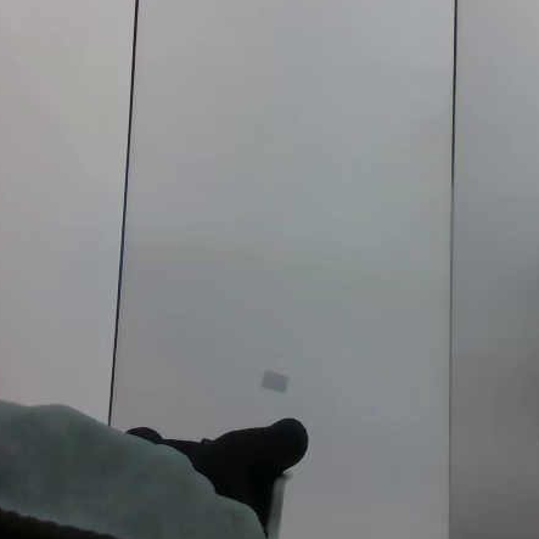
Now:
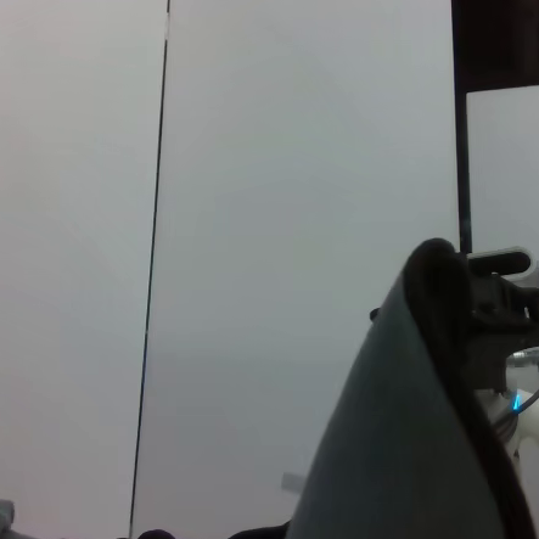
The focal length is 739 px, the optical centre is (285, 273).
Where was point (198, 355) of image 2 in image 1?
[176, 248]
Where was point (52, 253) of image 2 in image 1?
[24, 132]
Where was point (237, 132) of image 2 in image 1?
[222, 10]
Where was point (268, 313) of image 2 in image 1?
[249, 208]
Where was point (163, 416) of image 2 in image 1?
[138, 308]
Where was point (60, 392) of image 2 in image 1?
[32, 279]
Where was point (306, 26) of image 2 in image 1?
out of view
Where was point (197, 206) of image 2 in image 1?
[177, 90]
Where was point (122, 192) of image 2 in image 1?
[97, 70]
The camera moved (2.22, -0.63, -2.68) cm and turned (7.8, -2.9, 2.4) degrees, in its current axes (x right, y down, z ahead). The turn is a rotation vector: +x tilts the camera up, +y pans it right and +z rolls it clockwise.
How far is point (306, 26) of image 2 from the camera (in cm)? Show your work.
Same point in image 1: out of view, so can't triangulate
Depth by eye: about 103.6 cm
